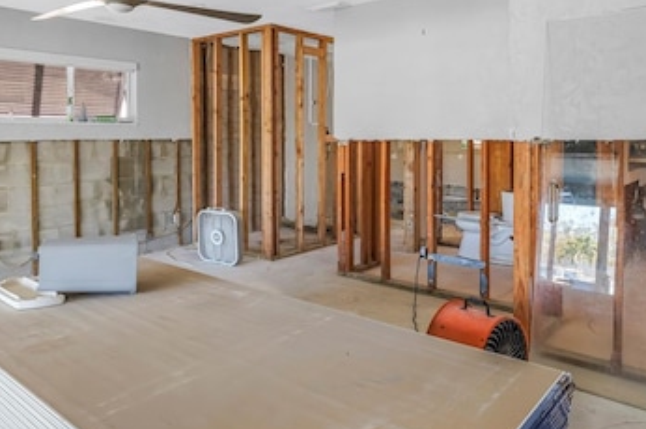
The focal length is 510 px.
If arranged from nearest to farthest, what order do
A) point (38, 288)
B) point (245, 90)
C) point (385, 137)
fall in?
point (38, 288) → point (385, 137) → point (245, 90)

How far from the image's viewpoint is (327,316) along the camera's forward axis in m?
2.57

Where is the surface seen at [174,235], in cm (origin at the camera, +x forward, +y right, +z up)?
(632, -189, -25)

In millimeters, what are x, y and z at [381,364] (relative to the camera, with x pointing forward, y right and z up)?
(2071, 209, -566)

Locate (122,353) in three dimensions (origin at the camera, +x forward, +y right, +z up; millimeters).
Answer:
(2044, -817, -553)

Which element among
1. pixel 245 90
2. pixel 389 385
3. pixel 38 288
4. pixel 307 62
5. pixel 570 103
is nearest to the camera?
pixel 389 385

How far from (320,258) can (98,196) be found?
2.57 metres

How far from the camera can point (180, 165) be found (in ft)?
20.6

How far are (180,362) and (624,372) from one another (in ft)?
8.65

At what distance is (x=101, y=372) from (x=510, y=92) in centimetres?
292

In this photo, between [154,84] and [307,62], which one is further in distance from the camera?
[307,62]

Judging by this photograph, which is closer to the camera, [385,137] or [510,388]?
[510,388]

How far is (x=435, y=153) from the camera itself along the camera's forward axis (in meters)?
4.64

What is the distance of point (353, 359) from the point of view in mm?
2112

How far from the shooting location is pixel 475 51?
4.07m

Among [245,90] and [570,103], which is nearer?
[570,103]

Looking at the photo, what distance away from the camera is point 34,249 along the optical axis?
16.1 feet

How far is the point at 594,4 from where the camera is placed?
10.1ft

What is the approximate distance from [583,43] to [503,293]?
2.38 meters

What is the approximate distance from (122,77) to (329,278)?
332 centimetres

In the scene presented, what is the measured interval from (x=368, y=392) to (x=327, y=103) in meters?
5.35

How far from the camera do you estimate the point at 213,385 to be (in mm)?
1843

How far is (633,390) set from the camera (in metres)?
3.15
